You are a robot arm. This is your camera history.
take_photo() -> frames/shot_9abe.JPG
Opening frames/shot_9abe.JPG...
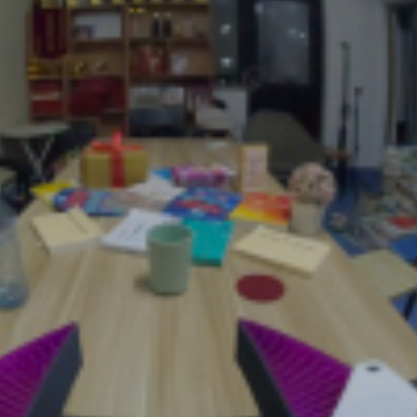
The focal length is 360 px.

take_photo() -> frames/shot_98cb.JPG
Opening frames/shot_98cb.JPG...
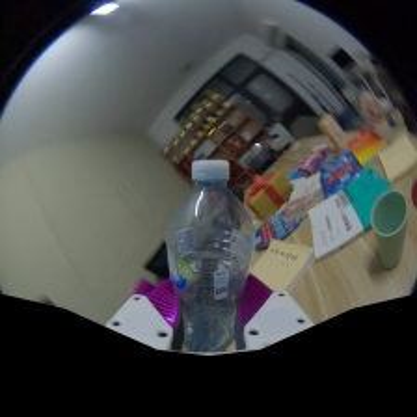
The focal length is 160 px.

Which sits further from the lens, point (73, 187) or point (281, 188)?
point (73, 187)

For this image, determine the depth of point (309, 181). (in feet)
1.9 feet

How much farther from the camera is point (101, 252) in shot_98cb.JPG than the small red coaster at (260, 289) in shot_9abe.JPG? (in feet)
1.9 feet

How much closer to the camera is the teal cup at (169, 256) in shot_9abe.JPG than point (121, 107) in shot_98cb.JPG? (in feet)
4.9 feet

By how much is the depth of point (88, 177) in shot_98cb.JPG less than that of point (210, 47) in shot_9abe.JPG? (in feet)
5.7 feet

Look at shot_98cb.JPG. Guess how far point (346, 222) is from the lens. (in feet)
0.9 feet

